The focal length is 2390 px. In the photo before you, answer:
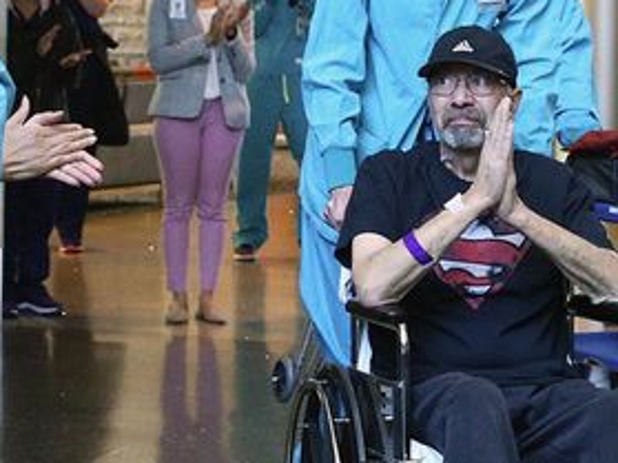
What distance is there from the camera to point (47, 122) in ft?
9.86

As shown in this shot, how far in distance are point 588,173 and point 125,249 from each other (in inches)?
261

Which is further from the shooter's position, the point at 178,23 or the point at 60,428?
the point at 178,23

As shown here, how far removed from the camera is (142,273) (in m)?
10.5

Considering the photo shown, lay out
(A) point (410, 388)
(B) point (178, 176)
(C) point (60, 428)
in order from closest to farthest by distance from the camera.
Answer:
(A) point (410, 388)
(C) point (60, 428)
(B) point (178, 176)

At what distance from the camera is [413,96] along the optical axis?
475 cm

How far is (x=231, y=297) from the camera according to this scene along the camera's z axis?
31.9 feet

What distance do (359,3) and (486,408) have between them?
3.74 ft

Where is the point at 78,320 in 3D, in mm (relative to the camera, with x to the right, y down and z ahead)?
(-862, 332, 8995)

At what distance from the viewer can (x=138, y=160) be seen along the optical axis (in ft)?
45.4

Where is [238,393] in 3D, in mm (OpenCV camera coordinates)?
(-218, 499, 7380)

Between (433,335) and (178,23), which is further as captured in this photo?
(178,23)

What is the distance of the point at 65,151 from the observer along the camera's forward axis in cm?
297

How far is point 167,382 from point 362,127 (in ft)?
9.57

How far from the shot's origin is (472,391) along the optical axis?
3.95 metres

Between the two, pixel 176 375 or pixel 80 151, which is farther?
pixel 176 375

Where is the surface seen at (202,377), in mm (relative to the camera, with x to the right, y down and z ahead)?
(-340, 468, 7668)

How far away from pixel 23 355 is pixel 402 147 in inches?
140

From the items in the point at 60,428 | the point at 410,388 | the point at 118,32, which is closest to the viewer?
the point at 410,388

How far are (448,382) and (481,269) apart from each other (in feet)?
1.09

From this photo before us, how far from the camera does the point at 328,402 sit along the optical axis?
13.5ft

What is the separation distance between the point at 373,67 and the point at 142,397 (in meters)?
2.68

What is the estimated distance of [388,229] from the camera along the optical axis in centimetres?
424
